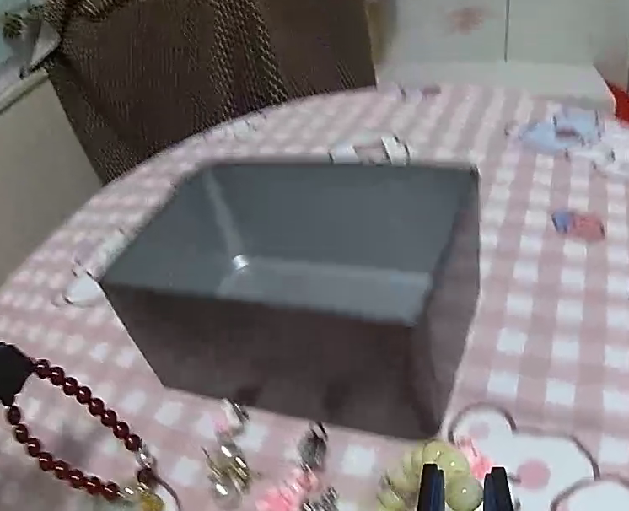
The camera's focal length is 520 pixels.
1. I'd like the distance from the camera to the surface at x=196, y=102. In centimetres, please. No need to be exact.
88 cm.
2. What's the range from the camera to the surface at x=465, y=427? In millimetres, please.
188 mm.
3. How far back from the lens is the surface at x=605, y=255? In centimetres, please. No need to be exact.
25 cm.
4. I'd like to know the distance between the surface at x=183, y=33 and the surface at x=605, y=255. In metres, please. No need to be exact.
0.79 m.
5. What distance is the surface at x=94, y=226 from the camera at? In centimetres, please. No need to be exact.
40 cm.
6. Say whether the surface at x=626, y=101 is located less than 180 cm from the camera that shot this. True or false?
True.
